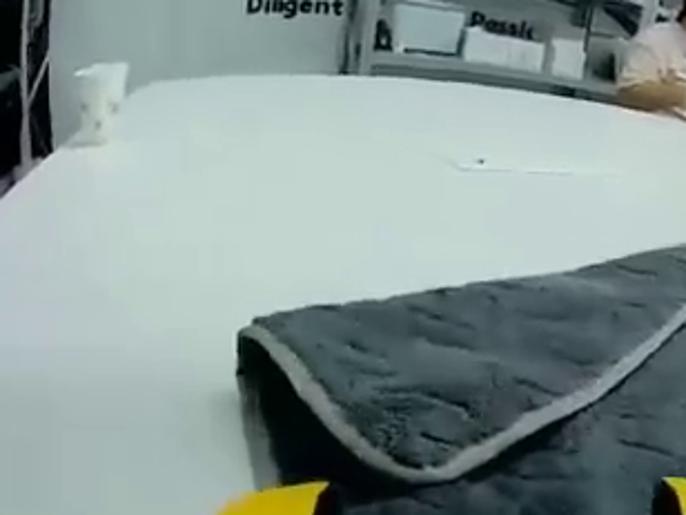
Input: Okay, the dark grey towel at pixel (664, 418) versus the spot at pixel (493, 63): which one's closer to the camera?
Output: dark grey towel at pixel (664, 418)
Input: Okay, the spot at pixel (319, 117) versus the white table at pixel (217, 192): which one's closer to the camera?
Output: white table at pixel (217, 192)
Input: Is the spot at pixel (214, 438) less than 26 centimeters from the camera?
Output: yes
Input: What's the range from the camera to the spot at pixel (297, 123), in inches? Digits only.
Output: 22.5
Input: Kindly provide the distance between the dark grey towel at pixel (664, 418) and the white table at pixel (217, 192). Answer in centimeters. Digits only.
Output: 33.9
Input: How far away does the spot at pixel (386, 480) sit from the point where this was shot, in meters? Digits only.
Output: 0.133
